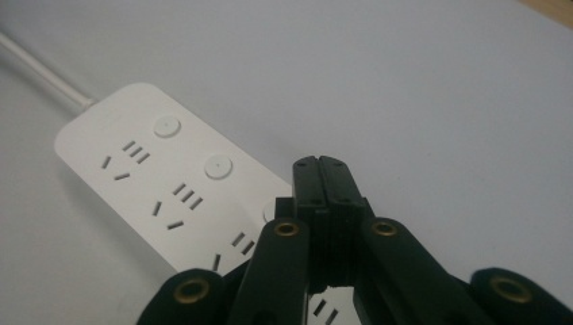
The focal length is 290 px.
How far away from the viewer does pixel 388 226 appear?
0.07 metres

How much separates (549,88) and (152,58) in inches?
13.25

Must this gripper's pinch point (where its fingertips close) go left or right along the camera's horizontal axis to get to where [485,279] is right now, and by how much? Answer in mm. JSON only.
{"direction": "right", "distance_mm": 29}

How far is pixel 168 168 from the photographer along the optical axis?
0.521 ft

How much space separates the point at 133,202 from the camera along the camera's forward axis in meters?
0.15

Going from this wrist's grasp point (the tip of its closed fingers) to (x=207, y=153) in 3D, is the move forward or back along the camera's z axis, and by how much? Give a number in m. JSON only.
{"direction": "forward", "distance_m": 0.053}

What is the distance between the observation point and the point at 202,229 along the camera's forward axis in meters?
0.14

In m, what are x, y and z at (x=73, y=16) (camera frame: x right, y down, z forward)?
(-0.195, -0.133, 0.267)

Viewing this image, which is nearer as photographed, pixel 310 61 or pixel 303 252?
pixel 303 252

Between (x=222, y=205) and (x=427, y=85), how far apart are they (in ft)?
0.64

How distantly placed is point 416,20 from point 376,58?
7.6cm

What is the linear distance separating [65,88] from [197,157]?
0.385 ft

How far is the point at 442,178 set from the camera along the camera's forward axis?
7.87 inches

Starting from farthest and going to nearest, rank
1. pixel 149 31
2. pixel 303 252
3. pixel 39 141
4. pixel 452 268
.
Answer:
pixel 149 31
pixel 39 141
pixel 452 268
pixel 303 252

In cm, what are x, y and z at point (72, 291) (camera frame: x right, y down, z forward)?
(-11.3, 6.8, 15.4)

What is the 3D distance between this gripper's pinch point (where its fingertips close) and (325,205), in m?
0.04

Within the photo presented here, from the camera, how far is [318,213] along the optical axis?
7.4 centimetres

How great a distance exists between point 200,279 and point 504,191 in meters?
0.21

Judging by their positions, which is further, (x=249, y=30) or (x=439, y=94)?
(x=249, y=30)

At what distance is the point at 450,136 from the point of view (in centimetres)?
21.8

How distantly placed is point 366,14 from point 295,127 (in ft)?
0.52

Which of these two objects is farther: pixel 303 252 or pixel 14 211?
pixel 14 211

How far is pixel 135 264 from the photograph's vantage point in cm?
16.2

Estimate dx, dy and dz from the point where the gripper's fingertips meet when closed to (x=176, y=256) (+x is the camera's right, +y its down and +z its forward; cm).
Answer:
(-6.0, 3.7, 2.4)

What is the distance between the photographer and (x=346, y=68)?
0.817ft

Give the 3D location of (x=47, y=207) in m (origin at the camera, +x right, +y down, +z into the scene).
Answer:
(-0.144, 0.028, 0.176)

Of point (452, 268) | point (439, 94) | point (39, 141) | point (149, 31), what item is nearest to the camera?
point (452, 268)
